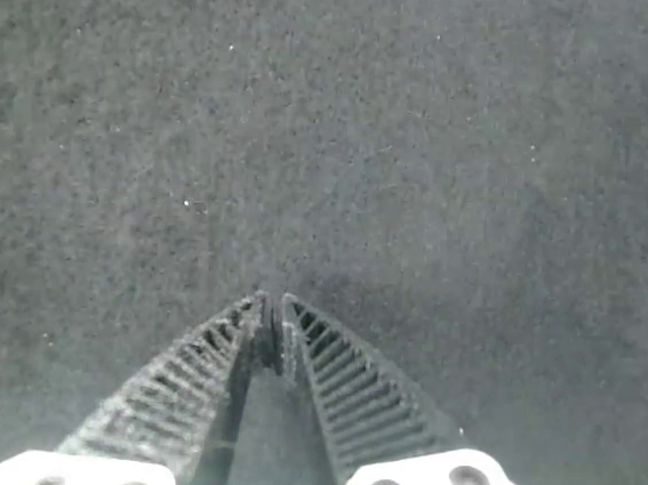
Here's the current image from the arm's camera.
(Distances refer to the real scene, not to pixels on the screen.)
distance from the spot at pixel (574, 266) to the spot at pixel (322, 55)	0.094 meters
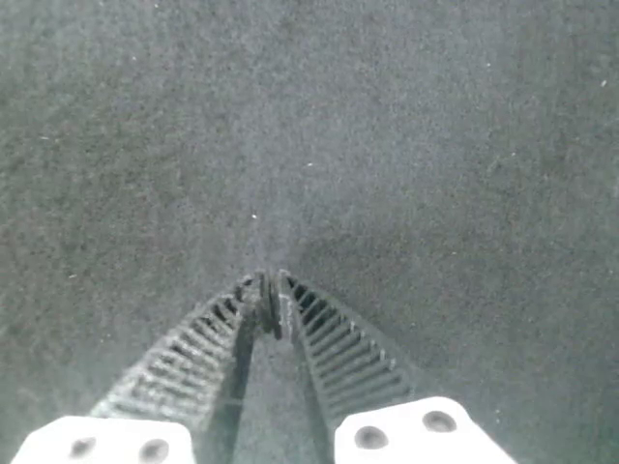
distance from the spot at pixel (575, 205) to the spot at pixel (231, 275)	0.116 meters
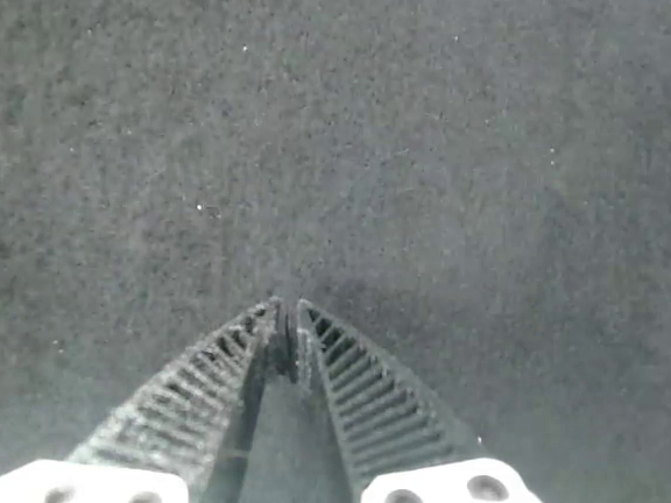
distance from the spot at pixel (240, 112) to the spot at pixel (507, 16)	0.081 meters
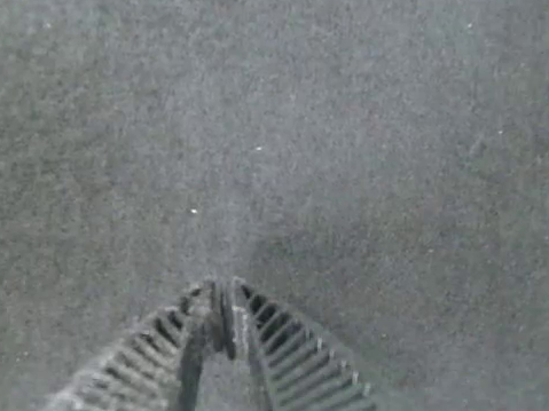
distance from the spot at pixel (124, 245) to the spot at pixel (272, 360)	0.063 meters
